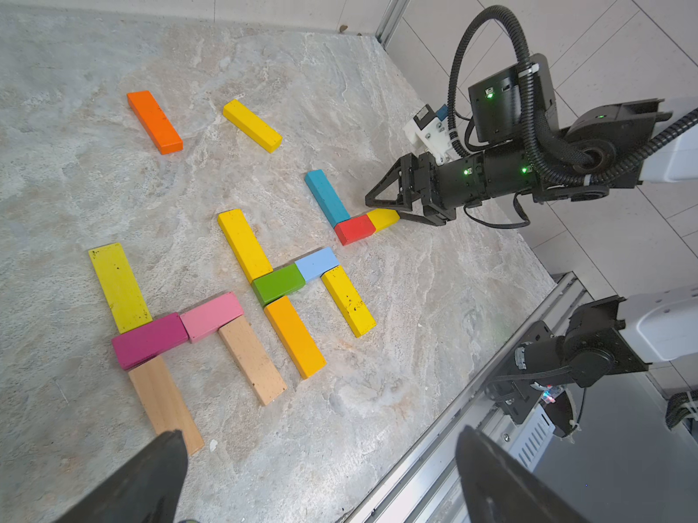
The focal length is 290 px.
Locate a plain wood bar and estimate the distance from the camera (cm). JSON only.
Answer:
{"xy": [162, 399], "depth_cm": 24.5}

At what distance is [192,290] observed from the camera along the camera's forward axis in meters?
0.303

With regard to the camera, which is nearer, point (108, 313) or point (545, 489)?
point (545, 489)

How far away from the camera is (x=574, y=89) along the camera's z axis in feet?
1.976

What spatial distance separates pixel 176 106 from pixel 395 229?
1.197ft

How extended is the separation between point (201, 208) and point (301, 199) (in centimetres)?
13.7

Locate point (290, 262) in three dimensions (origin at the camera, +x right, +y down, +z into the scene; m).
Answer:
(-0.078, 0.002, 0.373)

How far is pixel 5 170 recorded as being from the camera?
263mm

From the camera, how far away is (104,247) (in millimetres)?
272

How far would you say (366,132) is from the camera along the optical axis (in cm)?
57.5

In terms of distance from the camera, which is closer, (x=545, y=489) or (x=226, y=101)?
(x=545, y=489)

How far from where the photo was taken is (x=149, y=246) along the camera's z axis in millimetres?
300

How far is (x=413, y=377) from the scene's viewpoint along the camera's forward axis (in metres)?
0.387

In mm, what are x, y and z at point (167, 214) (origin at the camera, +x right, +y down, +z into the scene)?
(-210, -51, 321)

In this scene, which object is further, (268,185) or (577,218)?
(577,218)

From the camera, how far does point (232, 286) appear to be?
32.7cm

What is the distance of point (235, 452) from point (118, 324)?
0.157 m

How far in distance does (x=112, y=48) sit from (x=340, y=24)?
0.492m
